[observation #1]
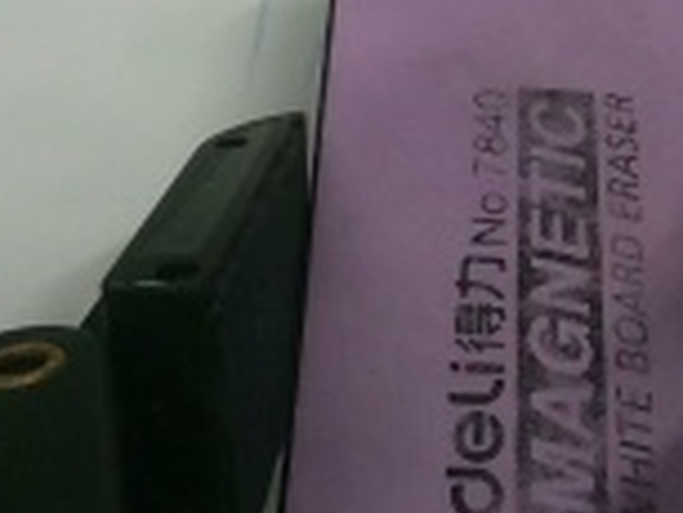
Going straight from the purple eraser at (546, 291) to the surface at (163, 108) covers seven centimetres.
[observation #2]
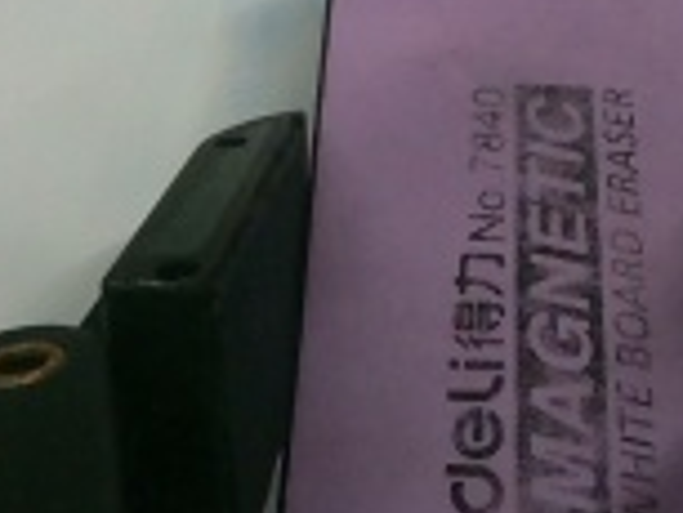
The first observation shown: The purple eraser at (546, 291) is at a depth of nine centimetres.
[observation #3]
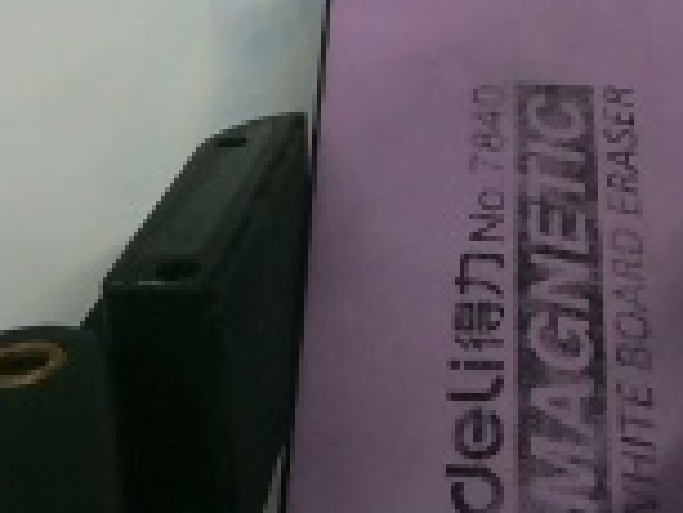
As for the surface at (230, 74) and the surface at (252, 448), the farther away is the surface at (230, 74).
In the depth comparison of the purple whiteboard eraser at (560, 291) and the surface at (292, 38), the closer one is the purple whiteboard eraser at (560, 291).
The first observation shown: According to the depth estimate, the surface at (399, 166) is nine centimetres from the camera.
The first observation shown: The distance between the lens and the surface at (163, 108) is fourteen centimetres.
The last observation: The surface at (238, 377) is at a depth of eight centimetres.
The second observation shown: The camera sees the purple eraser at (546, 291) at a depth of nine centimetres.
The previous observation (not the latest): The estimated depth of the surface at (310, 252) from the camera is nine centimetres.
